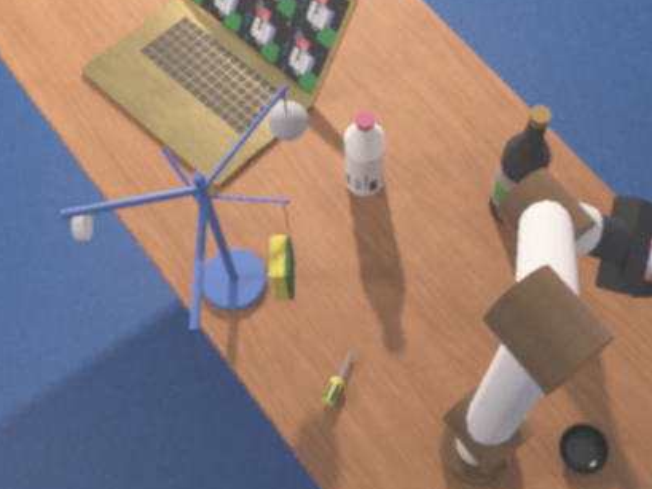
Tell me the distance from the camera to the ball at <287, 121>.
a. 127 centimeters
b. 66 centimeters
a.
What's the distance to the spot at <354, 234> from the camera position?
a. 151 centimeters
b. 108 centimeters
a.
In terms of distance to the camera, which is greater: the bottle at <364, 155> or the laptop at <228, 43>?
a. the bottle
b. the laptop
b.
